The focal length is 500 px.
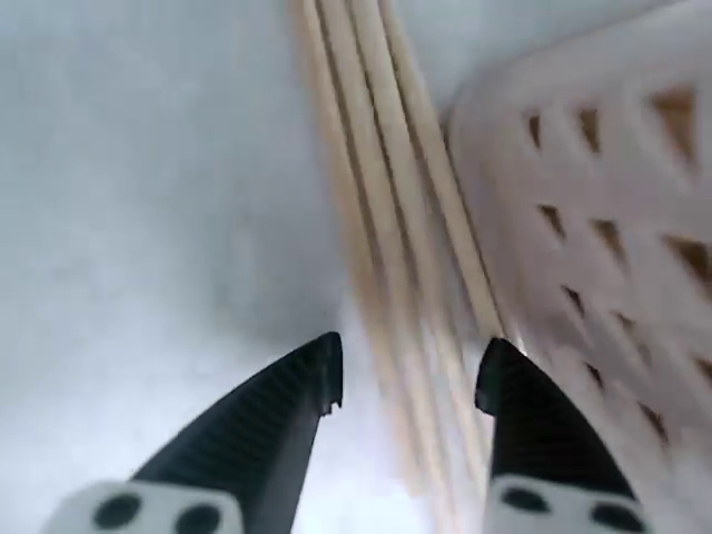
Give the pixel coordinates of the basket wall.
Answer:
(600, 221)

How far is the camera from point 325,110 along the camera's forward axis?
4.88 inches

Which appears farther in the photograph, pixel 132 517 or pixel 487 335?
pixel 487 335

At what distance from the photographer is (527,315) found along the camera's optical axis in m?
0.142

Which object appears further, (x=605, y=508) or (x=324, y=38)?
(x=324, y=38)

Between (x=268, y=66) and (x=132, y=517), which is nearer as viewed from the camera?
(x=132, y=517)

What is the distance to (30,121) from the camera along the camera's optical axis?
0.115m

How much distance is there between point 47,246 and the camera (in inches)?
4.78

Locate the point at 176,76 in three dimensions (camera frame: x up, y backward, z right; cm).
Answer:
(4.5, -11.8, -4.4)

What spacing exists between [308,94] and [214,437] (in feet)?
0.266

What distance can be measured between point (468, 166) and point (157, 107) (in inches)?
3.07

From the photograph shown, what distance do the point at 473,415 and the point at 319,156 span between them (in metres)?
0.086

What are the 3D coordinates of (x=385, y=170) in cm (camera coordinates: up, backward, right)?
(2.5, -12.8, 0.5)

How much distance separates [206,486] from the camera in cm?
8.2

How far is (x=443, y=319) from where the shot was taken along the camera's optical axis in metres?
0.140

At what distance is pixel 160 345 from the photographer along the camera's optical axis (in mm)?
131

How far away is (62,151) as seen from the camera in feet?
0.386

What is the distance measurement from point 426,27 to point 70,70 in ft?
0.275
